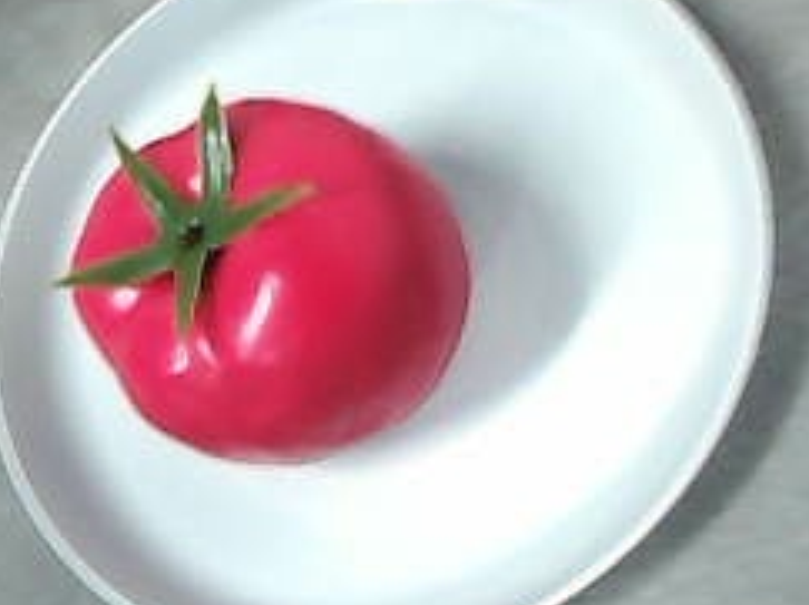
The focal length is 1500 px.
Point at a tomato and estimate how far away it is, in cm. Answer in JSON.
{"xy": [272, 265], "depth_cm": 29.1}
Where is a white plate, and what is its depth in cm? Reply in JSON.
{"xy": [576, 115], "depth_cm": 35.1}
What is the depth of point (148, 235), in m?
0.305
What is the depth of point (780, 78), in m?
0.341
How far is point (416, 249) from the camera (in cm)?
30.1
